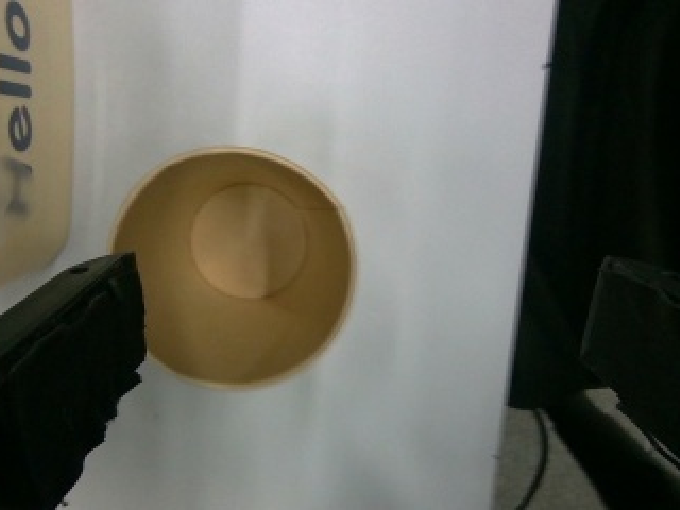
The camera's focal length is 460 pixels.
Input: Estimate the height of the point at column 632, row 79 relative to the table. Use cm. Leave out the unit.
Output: 3
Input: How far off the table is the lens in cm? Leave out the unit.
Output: 22
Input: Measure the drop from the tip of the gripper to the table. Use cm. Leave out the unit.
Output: 11
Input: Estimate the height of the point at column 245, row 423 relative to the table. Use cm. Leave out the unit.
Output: 0
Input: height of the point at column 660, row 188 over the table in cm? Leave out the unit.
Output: 3
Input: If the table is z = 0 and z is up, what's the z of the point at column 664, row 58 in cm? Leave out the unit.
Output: 4
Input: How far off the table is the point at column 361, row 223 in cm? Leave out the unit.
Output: 0
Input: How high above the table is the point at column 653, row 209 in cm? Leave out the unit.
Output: 3
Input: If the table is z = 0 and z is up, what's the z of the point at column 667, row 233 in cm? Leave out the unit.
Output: 3
